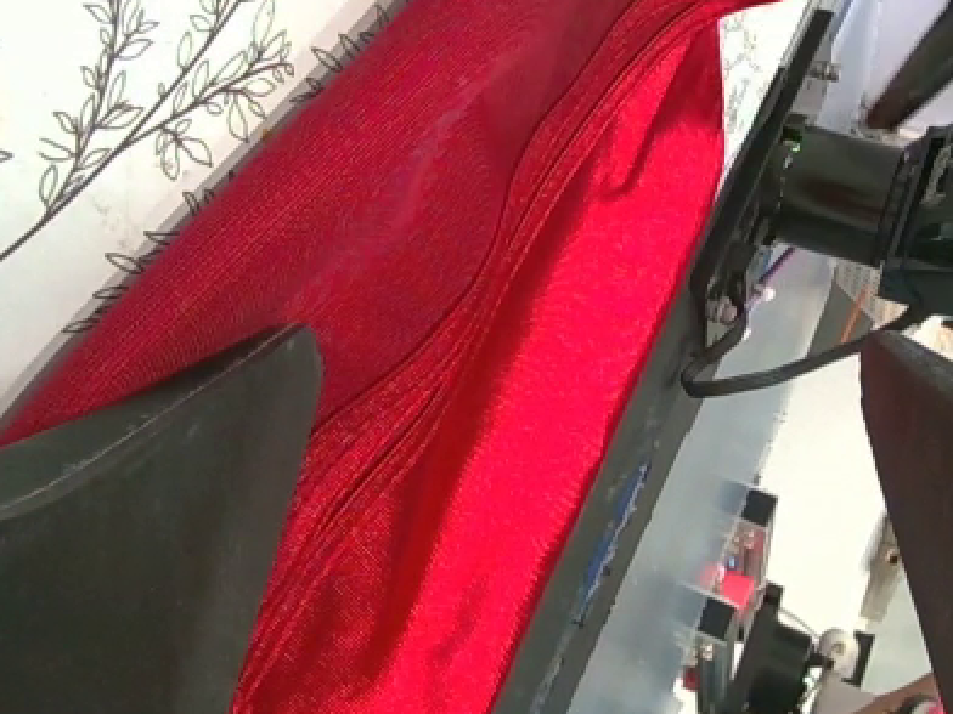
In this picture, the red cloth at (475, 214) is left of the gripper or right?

left

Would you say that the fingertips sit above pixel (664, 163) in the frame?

no

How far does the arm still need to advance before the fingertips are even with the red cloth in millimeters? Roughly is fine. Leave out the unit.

39

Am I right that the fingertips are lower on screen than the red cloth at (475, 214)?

yes

